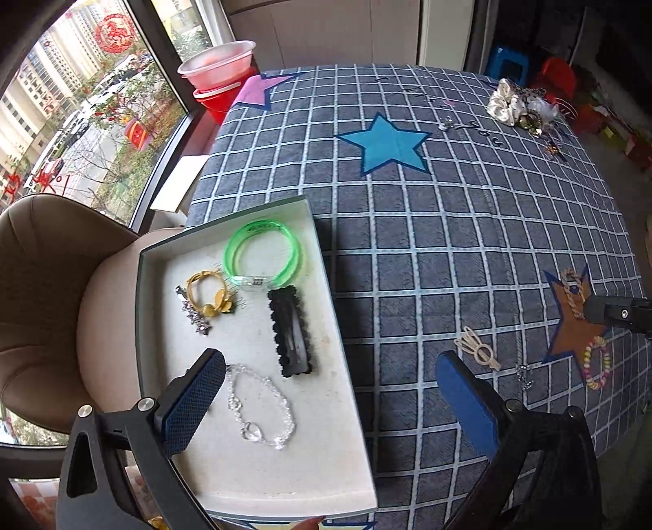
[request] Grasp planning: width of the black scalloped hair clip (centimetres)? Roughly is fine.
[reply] 3 centimeters
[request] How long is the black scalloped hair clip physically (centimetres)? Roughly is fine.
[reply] 8 centimeters
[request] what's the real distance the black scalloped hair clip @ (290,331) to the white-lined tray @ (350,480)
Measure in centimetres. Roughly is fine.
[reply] 15 centimeters
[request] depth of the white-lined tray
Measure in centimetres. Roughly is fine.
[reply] 17 centimeters
